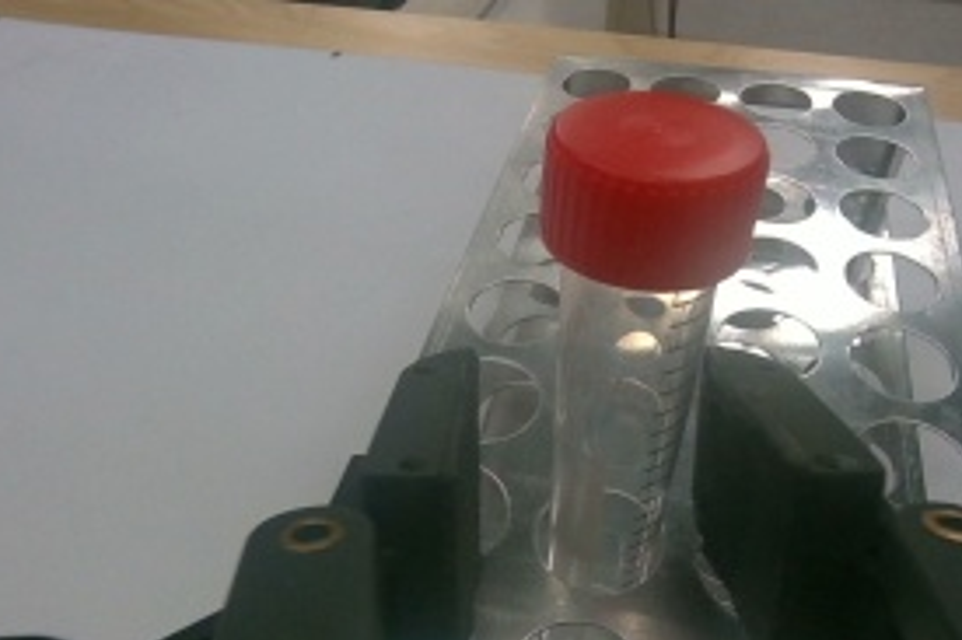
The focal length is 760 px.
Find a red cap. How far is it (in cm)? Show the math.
Position in the image: (655, 159)
Opposite edges: (543, 190), (760, 190)
Apparent size = 760 - 543 = 217 px
True size ≈ 1.8 cm
Depth = focal length · true size / apparent size = 760 · 1.8 / 217 = 6.3 cm
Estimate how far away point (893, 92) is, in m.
0.199
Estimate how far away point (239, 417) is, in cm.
22.4
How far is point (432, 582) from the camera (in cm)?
7.4
